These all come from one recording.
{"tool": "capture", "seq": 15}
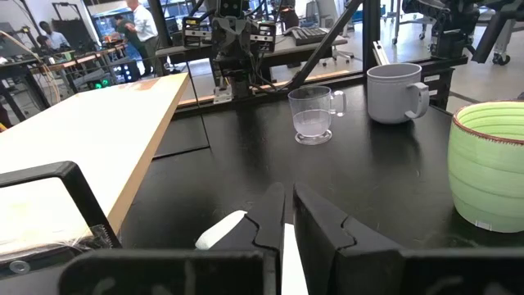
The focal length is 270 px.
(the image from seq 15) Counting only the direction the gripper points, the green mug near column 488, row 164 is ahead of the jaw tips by 100 mm.
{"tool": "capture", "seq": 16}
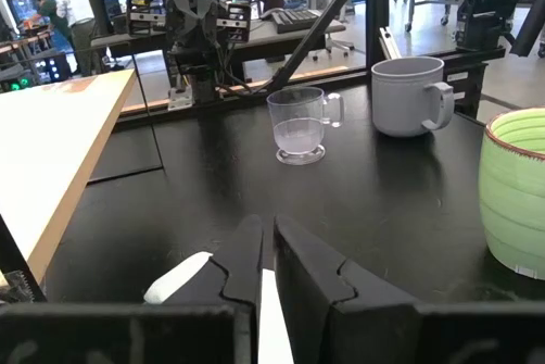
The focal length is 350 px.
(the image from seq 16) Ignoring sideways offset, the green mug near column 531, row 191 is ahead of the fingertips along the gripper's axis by 101 mm.
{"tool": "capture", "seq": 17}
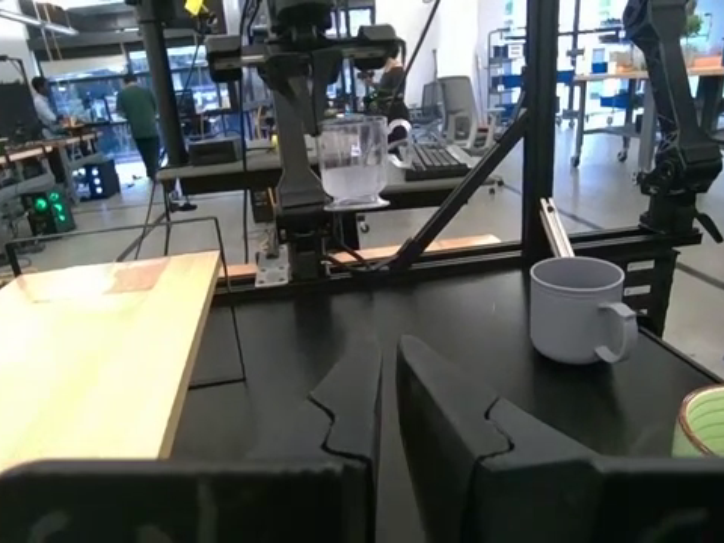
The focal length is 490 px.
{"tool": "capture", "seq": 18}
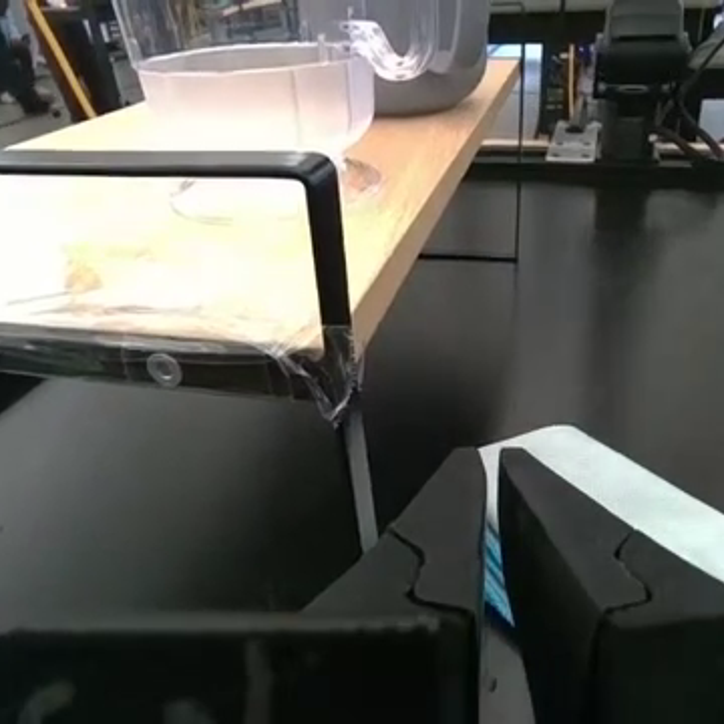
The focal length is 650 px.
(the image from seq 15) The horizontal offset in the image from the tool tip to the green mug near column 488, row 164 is 172 mm right.
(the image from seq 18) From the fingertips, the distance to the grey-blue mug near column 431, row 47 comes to 221 mm.
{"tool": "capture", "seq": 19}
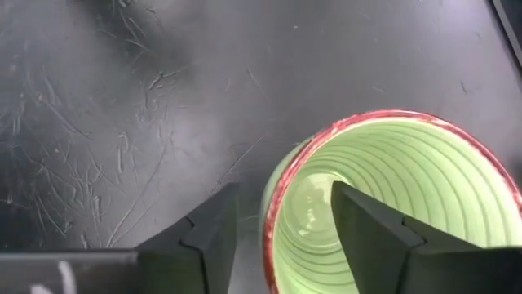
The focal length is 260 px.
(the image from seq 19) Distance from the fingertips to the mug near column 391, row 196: 53 mm.
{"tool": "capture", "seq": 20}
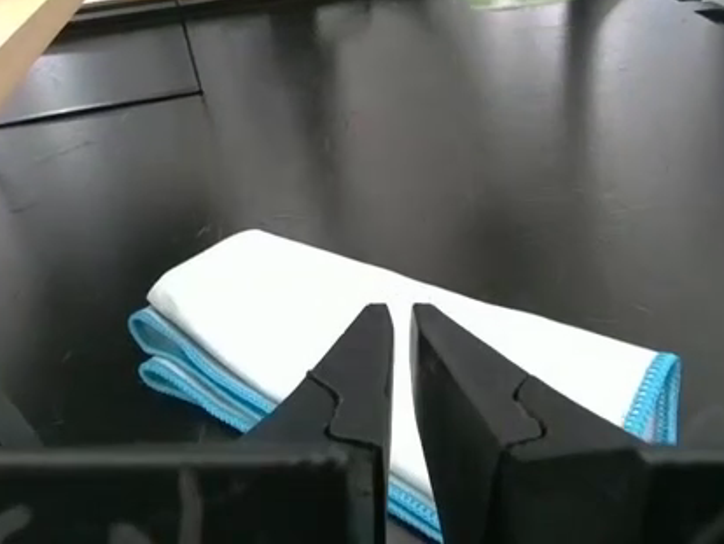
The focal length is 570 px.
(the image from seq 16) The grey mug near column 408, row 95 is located 401 mm from the end effector's fingertips.
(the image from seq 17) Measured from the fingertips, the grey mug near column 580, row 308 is 409 mm away.
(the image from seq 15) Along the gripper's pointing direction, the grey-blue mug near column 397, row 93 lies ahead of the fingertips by 344 mm.
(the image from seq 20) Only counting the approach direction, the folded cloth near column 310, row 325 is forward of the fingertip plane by 119 mm.
